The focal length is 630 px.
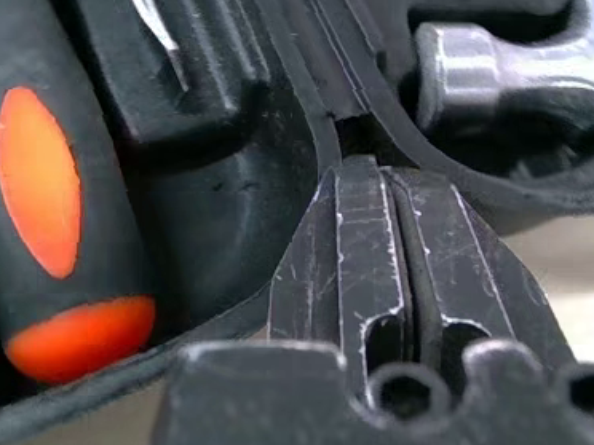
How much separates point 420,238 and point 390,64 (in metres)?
0.06

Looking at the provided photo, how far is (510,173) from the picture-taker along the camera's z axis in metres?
0.12

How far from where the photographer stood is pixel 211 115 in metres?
0.12

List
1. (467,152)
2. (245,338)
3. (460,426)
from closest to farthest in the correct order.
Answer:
(460,426), (245,338), (467,152)

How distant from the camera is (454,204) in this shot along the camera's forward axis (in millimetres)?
78

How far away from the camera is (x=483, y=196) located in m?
0.10

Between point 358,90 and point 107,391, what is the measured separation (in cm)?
6.5

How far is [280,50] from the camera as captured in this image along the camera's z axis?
0.378ft

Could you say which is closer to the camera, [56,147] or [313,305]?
[313,305]

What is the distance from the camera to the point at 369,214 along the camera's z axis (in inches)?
3.01

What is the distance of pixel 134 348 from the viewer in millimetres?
105

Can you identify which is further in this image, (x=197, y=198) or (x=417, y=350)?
(x=197, y=198)

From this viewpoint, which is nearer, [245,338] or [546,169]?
[245,338]

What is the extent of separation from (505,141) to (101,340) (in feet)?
0.27

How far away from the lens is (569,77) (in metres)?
0.12

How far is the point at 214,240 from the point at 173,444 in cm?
8.5

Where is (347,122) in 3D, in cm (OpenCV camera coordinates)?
(0.9, -1.8, 11.4)

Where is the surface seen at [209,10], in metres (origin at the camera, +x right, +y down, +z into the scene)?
(-0.018, -0.043, 0.126)

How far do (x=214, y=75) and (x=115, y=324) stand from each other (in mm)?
52

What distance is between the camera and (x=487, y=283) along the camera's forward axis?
0.218 ft

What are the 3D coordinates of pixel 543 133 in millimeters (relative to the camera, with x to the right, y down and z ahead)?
(50, -18, 123)

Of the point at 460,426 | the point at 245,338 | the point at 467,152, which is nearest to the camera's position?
the point at 460,426
